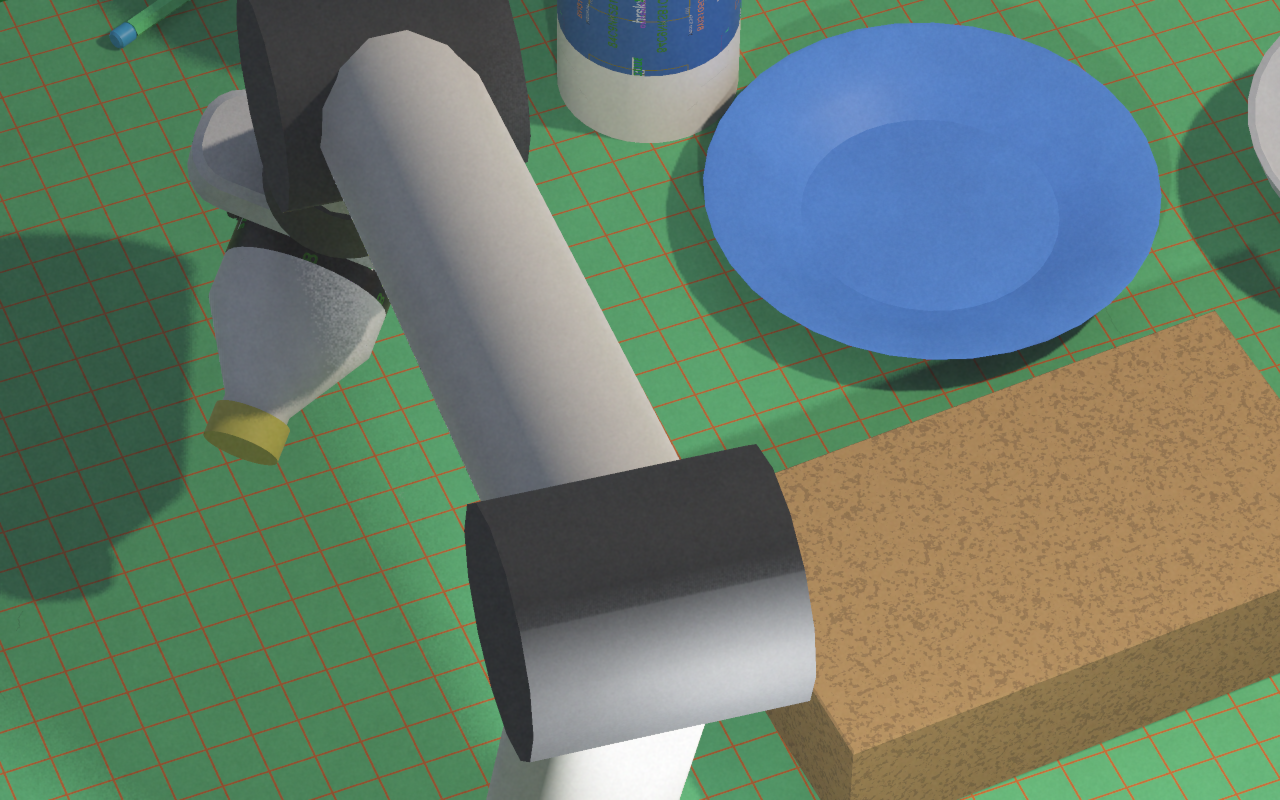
The camera depth at point 1128,42 is 8 feet.
Measured in 3D, the distance from point 520,22 to point 135,607 is 1 foot.
From the lens, the plate at 932,191 is about 7 feet away.
Point 1106,174 is at a depth of 7 feet.
In camera coordinates, point 767,770 has a depth of 7 feet.
In camera coordinates, point 520,22 has a depth of 8 feet.
The distance between the lens and point 135,607 is 7 feet.
The vector from point 767,770 to the plate at 932,191 has a length of 1 foot.
